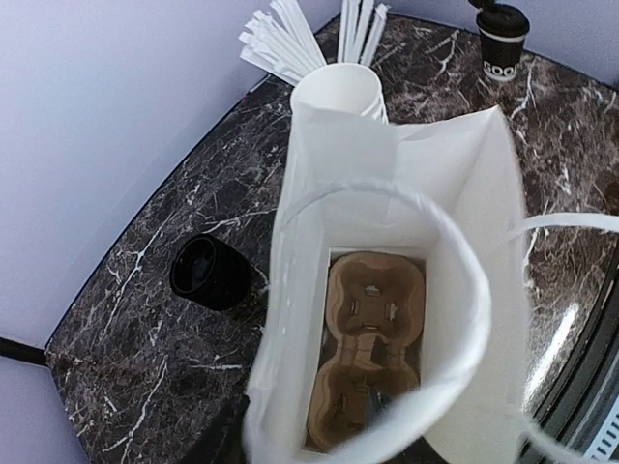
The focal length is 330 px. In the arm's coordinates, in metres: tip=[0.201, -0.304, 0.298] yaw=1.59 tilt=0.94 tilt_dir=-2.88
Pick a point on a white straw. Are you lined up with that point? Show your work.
White straw: at (377, 33)
Going straight down, the gripper lands at: (387, 394)
Offset right in the image ≈ 0.058 m, after correcting for the viewing angle (in raw pixels, the point is left of the landing spot)
Offset up in the image ≈ 0.361 m
Image right, in the arm's axes = (cos(yaw), sin(yaw)) = (cos(1.59), sin(1.59)) = (-0.019, 1.000)
Image up, in the arm's axes = (-sin(yaw), cos(yaw)) = (-1.000, -0.019)
Move = offset right · image right + offset up · image up = 0.058 · (-0.019, 1.000) + 0.361 · (-1.000, -0.019) = (-0.362, 0.051) m
Goal = tip + move = (0.201, -0.304) + (-0.362, 0.051) = (-0.161, -0.253) m
Length of the move = √((-0.362)² + 0.051²) = 0.366 m
Lined up (within 0.02 m)? 0.366 ≥ 0.02, so no
